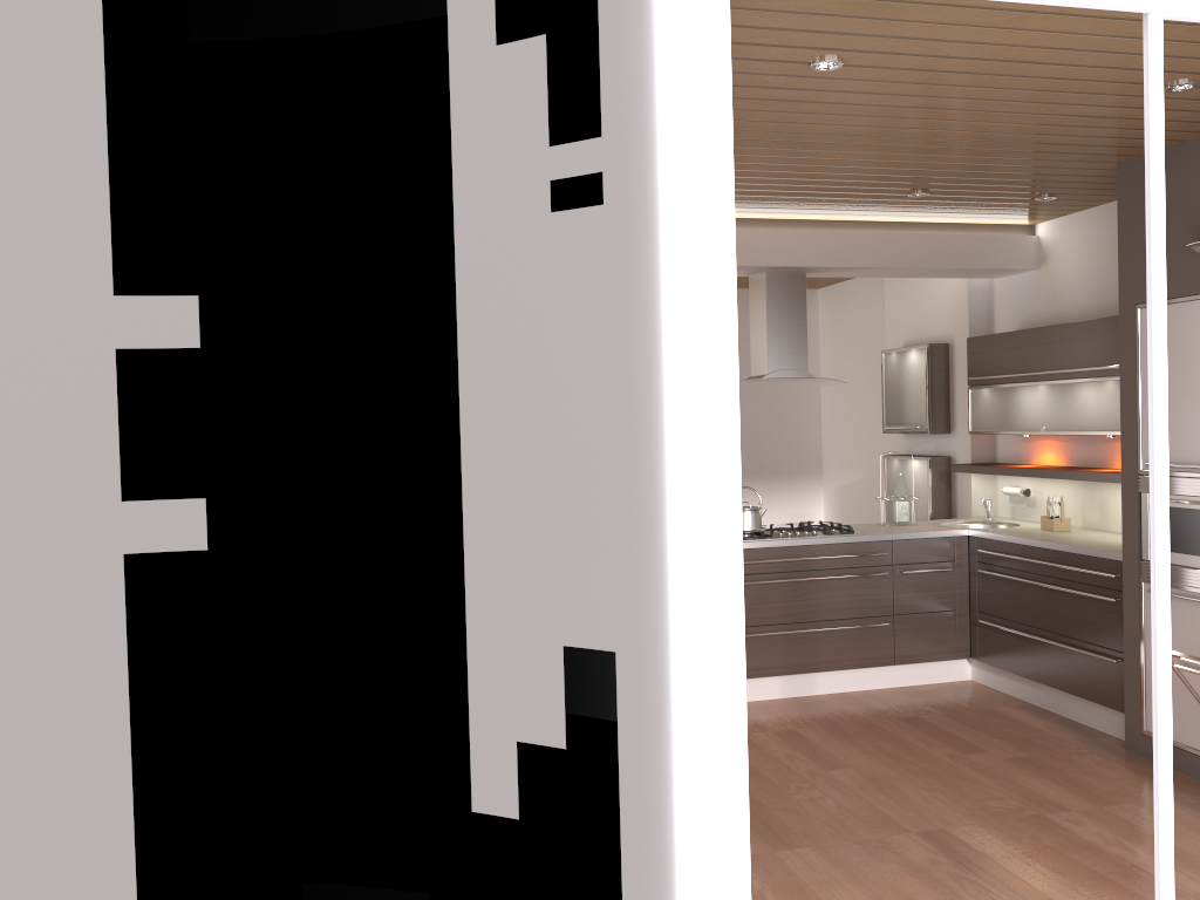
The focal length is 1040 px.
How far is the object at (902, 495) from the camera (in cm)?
636.6
